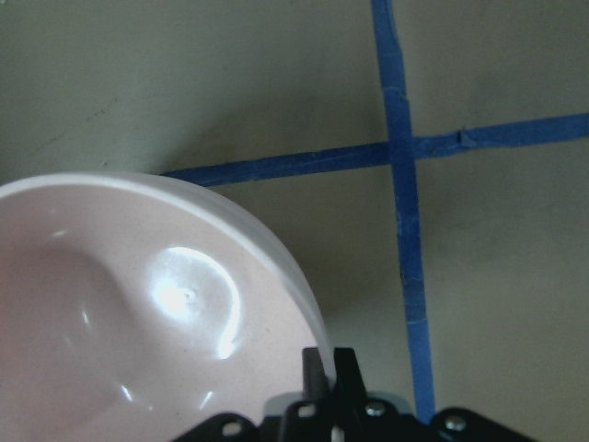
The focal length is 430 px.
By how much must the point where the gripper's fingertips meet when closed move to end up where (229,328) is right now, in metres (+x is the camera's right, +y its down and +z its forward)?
(-0.043, -0.010, 0.033)

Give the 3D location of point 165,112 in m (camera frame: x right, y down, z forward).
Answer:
(-0.064, -0.050, 0.201)

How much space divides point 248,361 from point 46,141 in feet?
0.500

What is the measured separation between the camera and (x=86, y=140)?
0.214 metres

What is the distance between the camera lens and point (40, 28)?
0.201m

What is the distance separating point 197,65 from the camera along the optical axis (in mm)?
190

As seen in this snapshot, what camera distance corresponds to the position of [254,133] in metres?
0.195

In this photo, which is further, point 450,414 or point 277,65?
point 277,65

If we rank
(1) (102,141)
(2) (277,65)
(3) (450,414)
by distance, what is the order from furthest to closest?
(1) (102,141), (2) (277,65), (3) (450,414)

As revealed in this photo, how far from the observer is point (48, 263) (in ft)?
0.579

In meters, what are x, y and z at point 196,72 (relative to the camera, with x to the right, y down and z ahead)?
(-0.047, -0.066, 0.191)

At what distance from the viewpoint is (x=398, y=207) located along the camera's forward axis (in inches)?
7.54

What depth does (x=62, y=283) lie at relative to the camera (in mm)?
184

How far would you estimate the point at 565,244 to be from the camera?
0.594 ft

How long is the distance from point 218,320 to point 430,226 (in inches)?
4.11

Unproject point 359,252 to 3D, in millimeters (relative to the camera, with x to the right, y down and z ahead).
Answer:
(28, 16, 202)

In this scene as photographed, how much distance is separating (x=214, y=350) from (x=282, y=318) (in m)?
0.040

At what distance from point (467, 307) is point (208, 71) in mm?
161

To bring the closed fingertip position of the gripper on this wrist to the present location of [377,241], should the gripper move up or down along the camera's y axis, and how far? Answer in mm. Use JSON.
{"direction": "up", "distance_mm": 49}

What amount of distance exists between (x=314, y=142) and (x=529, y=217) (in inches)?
3.85

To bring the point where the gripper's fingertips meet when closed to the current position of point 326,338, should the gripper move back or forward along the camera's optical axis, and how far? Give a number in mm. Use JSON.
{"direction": "back", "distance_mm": 21}

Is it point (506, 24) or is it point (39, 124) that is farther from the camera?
point (39, 124)

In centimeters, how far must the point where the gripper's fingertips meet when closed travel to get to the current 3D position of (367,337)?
6.1

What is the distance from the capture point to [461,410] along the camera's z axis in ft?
0.363

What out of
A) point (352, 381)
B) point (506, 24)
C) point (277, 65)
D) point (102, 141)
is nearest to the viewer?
point (352, 381)

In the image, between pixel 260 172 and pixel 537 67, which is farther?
pixel 260 172

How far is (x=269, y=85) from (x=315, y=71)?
0.069ft
